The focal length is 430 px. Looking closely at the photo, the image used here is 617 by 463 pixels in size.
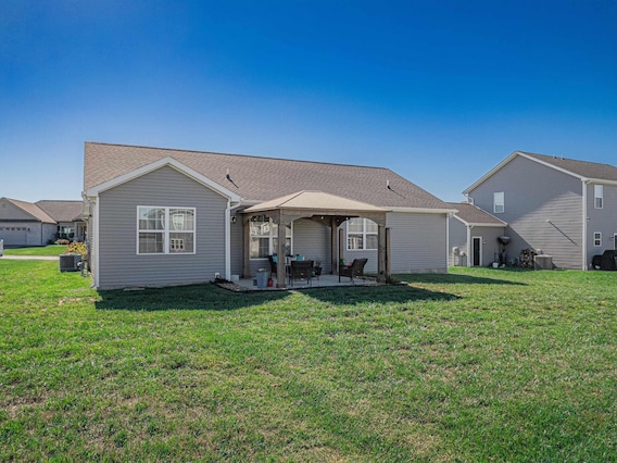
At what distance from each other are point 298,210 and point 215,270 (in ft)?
11.0

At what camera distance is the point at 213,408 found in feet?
14.4

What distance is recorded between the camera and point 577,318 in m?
8.64

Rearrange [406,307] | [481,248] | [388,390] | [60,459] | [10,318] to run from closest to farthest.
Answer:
[60,459] < [388,390] < [10,318] < [406,307] < [481,248]

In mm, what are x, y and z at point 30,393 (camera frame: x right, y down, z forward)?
(-2982, 1745, 4621)

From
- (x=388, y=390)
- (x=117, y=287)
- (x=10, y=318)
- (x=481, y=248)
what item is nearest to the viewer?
(x=388, y=390)

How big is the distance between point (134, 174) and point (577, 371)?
11.2 meters

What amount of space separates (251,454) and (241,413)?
2.30 ft

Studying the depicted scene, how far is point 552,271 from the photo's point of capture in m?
21.4

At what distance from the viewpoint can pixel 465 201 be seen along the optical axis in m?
28.7

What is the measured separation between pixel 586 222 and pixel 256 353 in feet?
71.9

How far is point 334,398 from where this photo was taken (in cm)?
464

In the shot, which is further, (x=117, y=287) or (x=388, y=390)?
(x=117, y=287)

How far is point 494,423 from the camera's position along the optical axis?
420cm

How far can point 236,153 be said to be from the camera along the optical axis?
19945mm

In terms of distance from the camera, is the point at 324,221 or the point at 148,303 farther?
the point at 324,221

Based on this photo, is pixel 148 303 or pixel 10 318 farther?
pixel 148 303

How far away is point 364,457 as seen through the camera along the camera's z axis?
142 inches

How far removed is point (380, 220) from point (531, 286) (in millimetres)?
5632

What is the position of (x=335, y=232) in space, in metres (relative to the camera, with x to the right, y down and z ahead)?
(1.04, 0.02, 16.53)

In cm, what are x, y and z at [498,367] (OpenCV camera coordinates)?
(254, 182, 565)

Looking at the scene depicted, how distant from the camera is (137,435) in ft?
12.7

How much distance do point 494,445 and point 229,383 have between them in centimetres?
286
